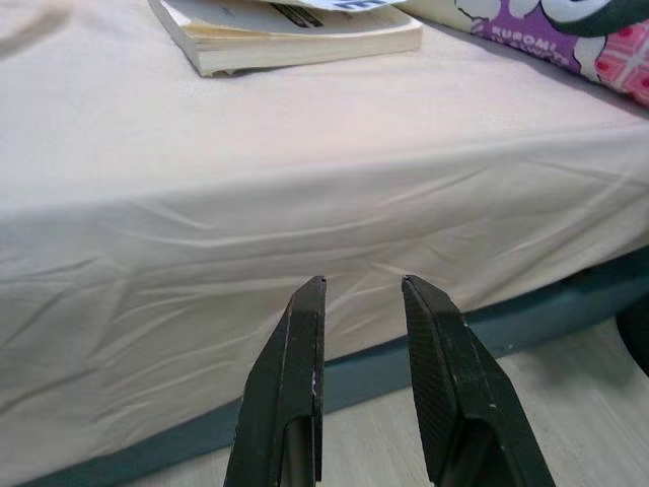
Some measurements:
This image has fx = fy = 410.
What's the range from the camera to the spot at pixel (461, 190) (centimeters)?
approx. 28.5 centimetres
camera to the spot at pixel (416, 16) distance pls
Report lengths in centimeters.
approx. 41.1 centimetres
In this picture, how far from the camera is the spot at pixel (450, 372) (centimeters)?
approx. 7.2 centimetres
I need to know: is the spot at pixel (185, 298) over 11 centimetres from the camera?
yes
How far away from the viewer does the spot at pixel (555, 258) sit (centimeters)?
approx. 39.0 centimetres
Along the viewing direction, how far away is the spot at pixel (51, 379) (centimeters)?
approx. 25.4 centimetres
For this image, is the spot at pixel (114, 31) less than 20 centimetres away from the camera?
no
